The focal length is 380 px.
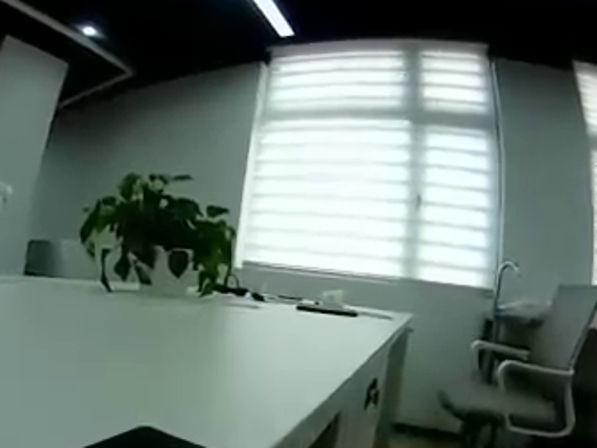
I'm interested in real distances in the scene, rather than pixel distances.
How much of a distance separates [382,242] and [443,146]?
79.6cm

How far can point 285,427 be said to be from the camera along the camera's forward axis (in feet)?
0.531

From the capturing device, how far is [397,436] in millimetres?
1928

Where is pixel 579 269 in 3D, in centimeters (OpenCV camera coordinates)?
(181.2, 17.9, 192.0)

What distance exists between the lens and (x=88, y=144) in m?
3.405

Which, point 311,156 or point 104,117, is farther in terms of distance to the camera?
point 104,117

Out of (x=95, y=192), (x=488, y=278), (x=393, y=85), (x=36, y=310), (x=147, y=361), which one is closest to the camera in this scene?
(x=147, y=361)

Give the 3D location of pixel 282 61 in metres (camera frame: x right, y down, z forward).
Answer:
(-0.103, -1.352, 2.929)

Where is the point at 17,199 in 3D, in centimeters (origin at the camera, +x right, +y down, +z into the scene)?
(-219.0, -30.7, 239.3)

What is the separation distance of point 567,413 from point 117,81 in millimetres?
4245

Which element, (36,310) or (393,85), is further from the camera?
(393,85)

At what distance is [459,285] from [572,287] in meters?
0.883

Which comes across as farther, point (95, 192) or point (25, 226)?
point (95, 192)

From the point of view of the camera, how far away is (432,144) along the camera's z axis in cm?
242.5

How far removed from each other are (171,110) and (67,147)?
4.738 feet

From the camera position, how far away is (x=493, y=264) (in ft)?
7.066

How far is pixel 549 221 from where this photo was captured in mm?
2047

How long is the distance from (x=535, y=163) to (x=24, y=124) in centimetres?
376.4

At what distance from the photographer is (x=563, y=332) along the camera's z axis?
3.856ft

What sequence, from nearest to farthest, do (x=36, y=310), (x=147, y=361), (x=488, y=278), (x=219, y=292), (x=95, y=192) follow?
(x=147, y=361), (x=36, y=310), (x=219, y=292), (x=488, y=278), (x=95, y=192)

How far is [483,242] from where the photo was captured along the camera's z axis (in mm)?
2201

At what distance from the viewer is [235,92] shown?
9.610 ft

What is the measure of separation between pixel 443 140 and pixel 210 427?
256.9 cm
